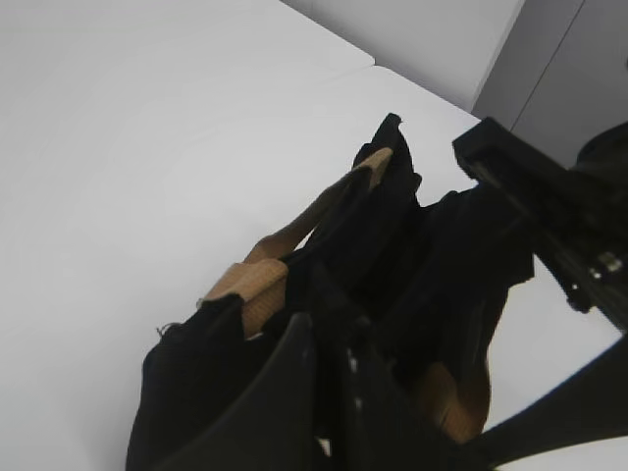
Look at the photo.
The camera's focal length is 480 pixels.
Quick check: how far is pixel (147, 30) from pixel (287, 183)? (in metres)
0.390 m

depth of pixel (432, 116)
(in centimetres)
68.3 cm

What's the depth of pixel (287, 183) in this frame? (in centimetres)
53.1 cm

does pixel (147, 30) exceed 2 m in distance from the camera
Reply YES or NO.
NO

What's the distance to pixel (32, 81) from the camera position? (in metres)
0.592 m

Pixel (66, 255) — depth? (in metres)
0.418 m

